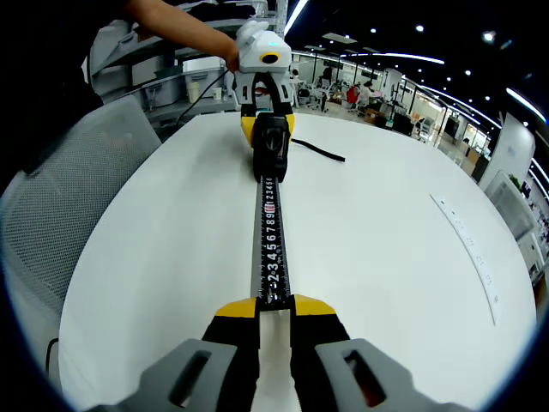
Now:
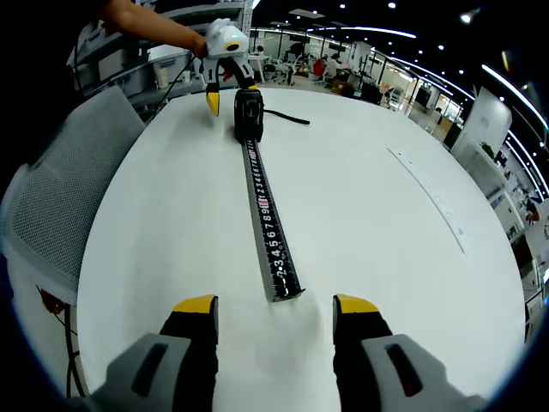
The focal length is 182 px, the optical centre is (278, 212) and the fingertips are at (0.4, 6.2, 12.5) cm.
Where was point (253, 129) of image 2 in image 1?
[274, 165]
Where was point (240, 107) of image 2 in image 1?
[259, 135]
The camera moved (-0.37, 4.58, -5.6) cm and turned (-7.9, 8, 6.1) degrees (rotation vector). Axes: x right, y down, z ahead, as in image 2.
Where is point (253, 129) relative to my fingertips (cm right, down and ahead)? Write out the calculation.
Same point in image 1: (274, 165)
Lens distortion: too large to triangulate
Depth by eye ≈ 27.2 cm
Right of the camera ≈ -4.0 cm
Down from the camera ≈ -13.5 cm
From the fingertips = (right, down, depth) - fingertips = (-4.0, -13.5, 27.2) - (0.4, 6.2, 12.5) = (-4.4, -19.7, 14.7) cm
Between the fingers? no
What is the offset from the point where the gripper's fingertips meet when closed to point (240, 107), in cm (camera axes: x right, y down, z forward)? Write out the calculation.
Same point in image 1: (259, 135)
Lens distortion: too large to triangulate
Depth by eye ≈ 25.3 cm
Right of the camera ≈ -6.0 cm
Down from the camera ≈ -16.8 cm
From the fingertips = (right, down, depth) - fingertips = (-6.0, -16.8, 25.3) - (0.4, 6.2, 12.5) = (-6.4, -23.0, 12.8) cm
Between the fingers? no
